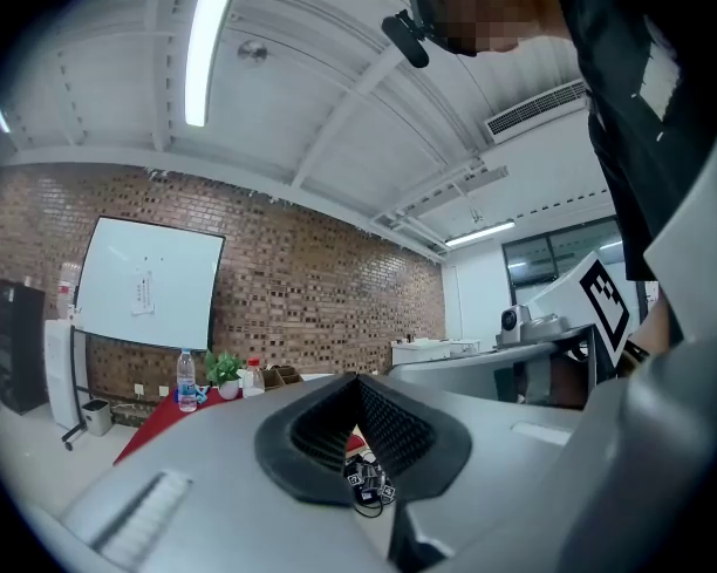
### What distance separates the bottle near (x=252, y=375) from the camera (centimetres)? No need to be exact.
44 centimetres.

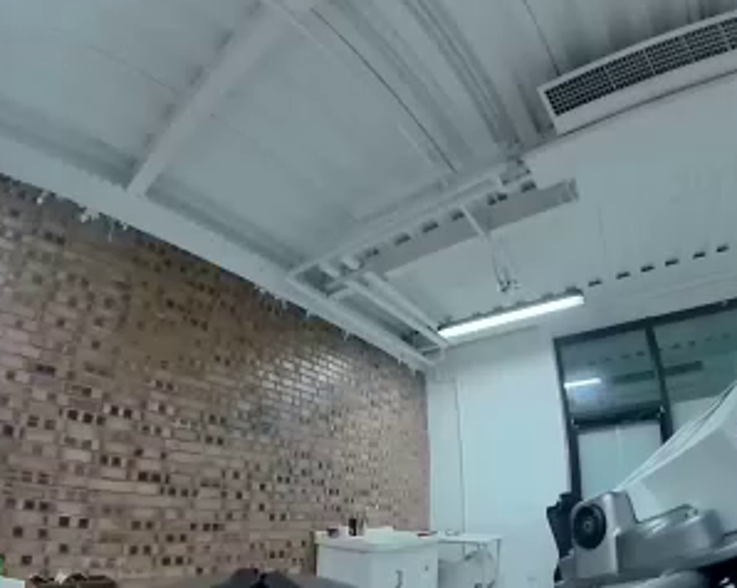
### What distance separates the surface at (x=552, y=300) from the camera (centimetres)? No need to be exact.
319 centimetres.

